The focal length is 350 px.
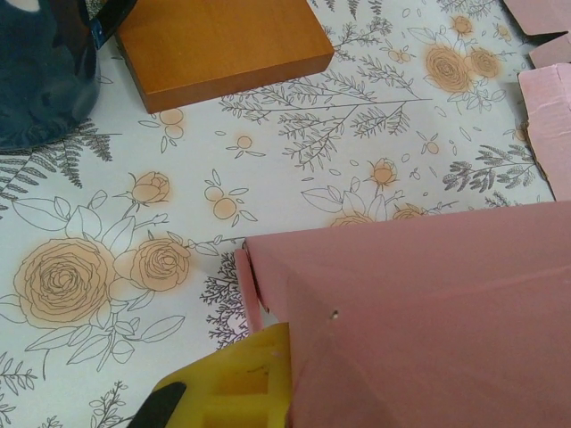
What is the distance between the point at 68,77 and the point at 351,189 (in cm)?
15.4

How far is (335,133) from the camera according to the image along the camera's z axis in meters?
0.22

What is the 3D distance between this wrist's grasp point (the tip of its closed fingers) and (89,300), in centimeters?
11.2

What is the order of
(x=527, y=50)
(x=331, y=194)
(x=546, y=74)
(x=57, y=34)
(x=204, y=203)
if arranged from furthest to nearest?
1. (x=527, y=50)
2. (x=546, y=74)
3. (x=331, y=194)
4. (x=204, y=203)
5. (x=57, y=34)

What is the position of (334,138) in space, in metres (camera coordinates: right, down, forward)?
(0.029, -0.048, 0.221)

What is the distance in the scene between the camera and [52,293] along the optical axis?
0.504 ft

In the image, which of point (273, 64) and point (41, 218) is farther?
point (273, 64)

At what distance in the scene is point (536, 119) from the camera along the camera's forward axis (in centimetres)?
26.8

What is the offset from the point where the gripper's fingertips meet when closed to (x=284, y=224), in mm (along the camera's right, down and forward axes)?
(-4, -29, 101)

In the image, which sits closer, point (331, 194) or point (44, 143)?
point (44, 143)

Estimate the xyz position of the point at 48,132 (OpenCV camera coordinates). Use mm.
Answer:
(-112, -38, 160)

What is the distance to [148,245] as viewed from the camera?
0.562 feet

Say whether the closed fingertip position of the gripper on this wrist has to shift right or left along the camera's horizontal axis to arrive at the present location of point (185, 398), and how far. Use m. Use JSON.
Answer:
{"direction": "left", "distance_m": 0.020}

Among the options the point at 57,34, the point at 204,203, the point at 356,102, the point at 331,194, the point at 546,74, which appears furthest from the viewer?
the point at 546,74

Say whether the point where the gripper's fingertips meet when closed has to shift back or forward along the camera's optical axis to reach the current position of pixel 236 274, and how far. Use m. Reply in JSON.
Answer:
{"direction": "forward", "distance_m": 0.081}

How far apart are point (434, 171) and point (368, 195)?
57mm

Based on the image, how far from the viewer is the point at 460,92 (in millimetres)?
268

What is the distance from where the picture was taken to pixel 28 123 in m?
0.15

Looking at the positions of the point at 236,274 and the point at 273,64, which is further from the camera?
the point at 273,64

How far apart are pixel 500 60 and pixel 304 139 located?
20.7 centimetres

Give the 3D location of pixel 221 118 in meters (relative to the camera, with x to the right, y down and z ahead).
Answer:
(-0.039, -0.056, 0.203)

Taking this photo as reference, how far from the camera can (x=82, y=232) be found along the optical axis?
16.5 cm

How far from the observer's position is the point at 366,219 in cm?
21.0

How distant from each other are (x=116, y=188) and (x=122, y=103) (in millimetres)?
50

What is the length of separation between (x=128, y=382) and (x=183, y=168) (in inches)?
4.18

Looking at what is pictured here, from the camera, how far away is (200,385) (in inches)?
2.61

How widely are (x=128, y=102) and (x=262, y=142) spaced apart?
7.7cm
